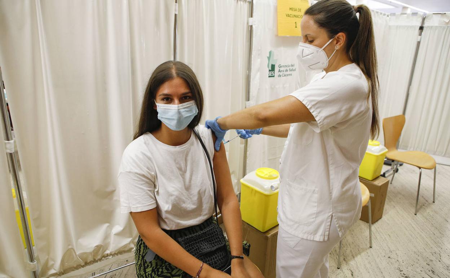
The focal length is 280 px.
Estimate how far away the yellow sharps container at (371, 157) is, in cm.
264.5
